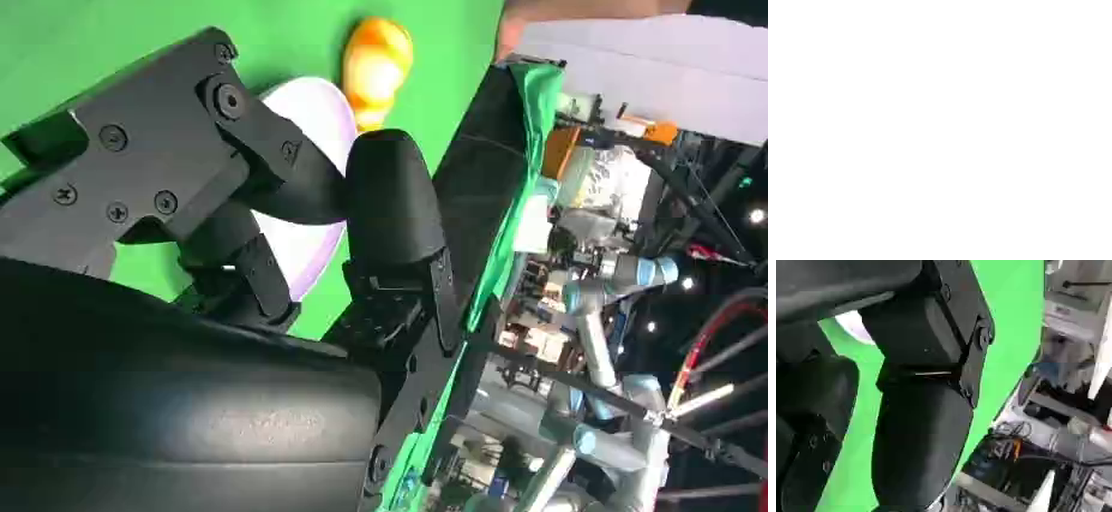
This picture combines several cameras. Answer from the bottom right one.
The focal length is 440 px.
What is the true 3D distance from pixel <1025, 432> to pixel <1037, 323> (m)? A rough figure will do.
2.1 meters

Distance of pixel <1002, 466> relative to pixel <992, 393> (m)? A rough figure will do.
2.1 meters

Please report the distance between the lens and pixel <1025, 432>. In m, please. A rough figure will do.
2.9 meters

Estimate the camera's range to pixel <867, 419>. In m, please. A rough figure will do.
0.5 meters

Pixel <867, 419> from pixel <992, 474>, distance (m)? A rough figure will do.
2.5 meters

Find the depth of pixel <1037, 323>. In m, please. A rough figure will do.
0.9 meters

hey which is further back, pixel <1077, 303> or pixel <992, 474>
Pixel <992, 474>

